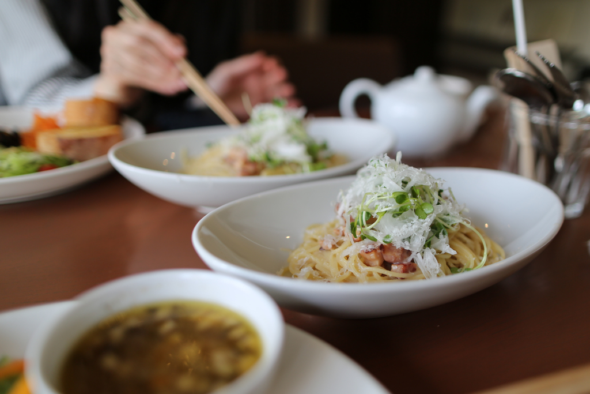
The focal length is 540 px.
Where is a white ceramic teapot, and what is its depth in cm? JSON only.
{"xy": [422, 109], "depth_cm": 62.0}
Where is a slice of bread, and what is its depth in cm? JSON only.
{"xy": [79, 141], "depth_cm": 57.9}
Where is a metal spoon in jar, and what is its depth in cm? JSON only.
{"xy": [537, 104], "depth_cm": 48.3}
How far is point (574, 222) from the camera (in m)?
0.471
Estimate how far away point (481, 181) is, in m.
0.464
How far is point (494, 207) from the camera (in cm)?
45.0
